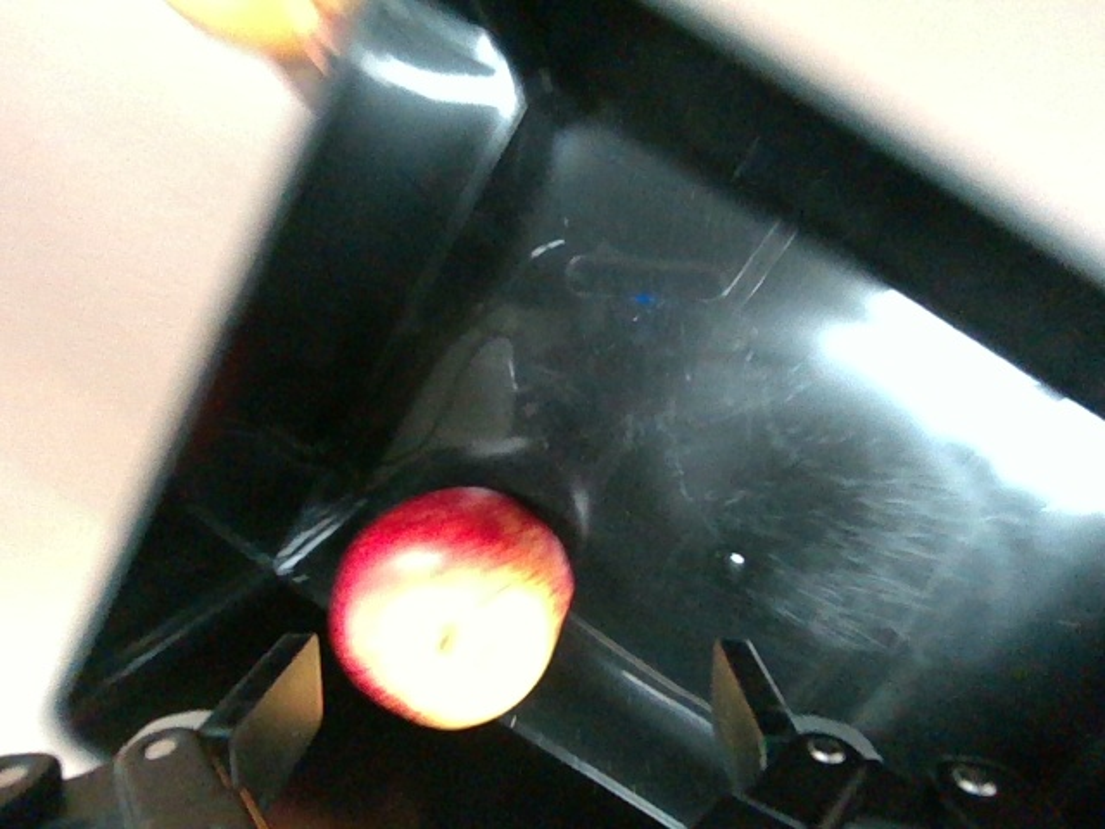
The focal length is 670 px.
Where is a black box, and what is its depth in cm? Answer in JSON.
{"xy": [397, 225], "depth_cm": 20.5}
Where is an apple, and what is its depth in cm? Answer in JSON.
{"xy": [453, 605], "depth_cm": 20.2}
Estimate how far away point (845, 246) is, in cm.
22.1
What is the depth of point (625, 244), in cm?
23.6
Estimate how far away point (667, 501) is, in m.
0.25
